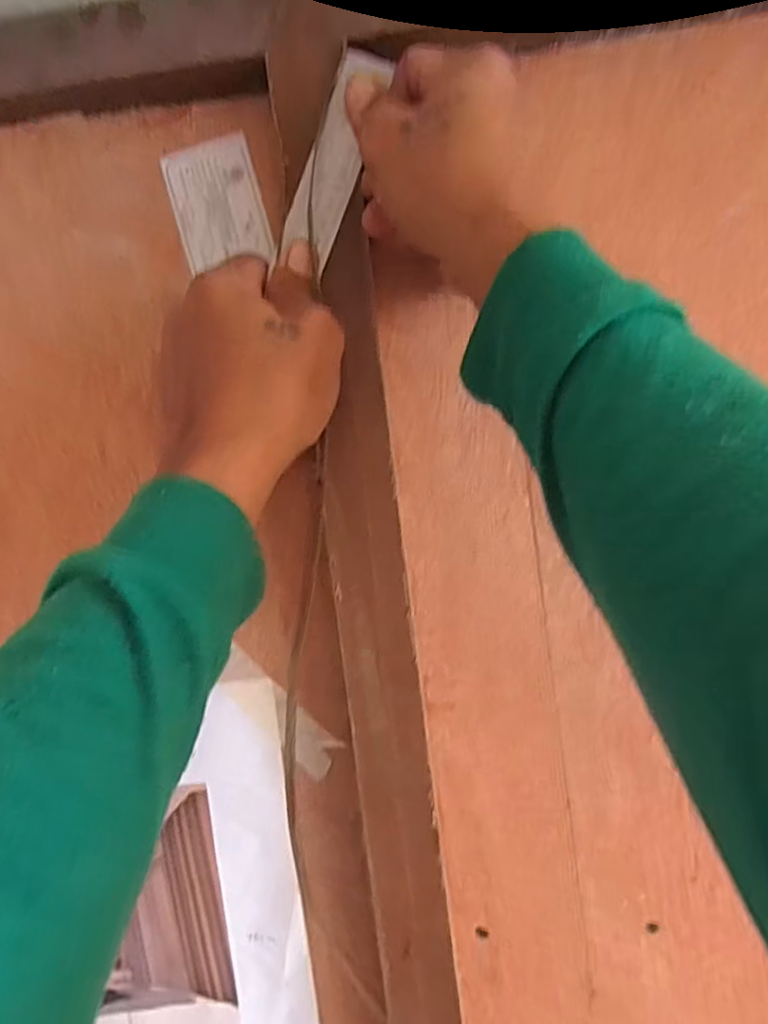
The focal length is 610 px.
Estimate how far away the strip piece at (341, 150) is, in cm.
31.5
